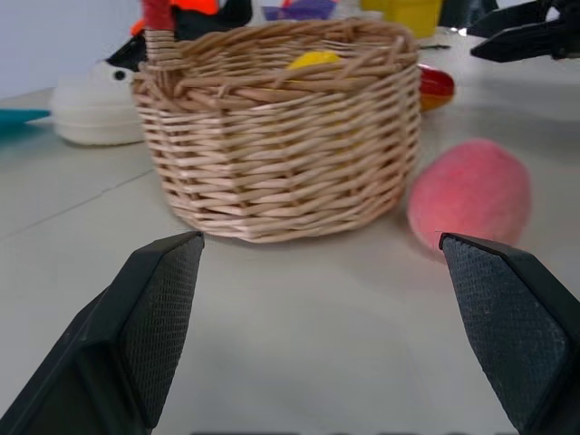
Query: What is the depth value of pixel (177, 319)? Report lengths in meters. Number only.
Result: 0.083
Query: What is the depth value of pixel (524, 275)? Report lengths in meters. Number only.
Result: 0.070
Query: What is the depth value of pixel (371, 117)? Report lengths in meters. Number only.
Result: 0.199
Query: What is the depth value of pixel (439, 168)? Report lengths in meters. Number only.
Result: 0.205
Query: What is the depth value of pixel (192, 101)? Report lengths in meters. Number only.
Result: 0.187
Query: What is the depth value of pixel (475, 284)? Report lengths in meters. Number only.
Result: 0.086
